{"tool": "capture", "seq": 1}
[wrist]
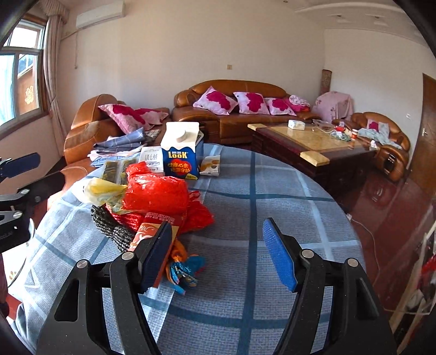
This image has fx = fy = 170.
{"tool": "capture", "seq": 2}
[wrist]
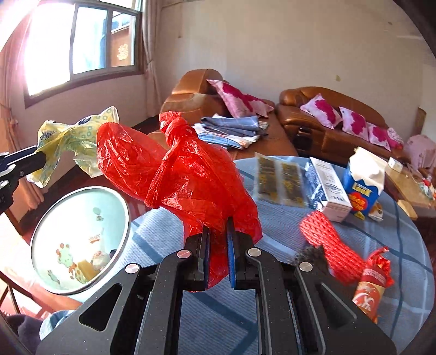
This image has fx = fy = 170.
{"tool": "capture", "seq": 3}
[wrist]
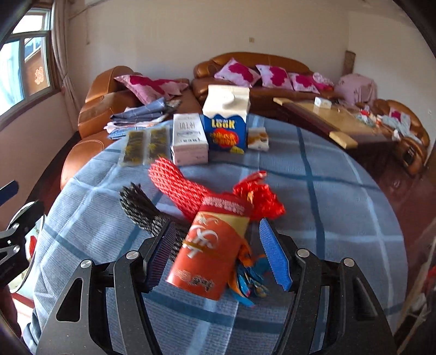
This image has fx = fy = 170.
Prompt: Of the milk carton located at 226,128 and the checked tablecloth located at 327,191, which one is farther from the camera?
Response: milk carton

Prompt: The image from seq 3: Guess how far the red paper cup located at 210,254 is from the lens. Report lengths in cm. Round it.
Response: 12

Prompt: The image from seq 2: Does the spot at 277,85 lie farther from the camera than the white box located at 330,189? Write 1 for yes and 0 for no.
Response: 1

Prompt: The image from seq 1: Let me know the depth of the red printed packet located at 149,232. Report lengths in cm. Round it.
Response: 17

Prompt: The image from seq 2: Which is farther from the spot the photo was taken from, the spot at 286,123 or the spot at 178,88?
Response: spot at 286,123

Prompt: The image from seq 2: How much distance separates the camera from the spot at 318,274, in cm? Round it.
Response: 6

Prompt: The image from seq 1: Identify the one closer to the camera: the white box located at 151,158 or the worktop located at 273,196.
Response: worktop

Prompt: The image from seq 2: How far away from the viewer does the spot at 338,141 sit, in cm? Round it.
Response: 143

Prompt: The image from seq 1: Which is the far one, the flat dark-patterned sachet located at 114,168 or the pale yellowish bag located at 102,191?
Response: flat dark-patterned sachet

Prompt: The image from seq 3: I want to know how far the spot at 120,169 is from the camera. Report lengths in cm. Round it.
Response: 26

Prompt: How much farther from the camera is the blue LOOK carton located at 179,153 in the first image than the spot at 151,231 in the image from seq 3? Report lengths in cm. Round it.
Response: 17

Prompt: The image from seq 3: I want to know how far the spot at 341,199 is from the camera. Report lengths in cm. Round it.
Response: 19

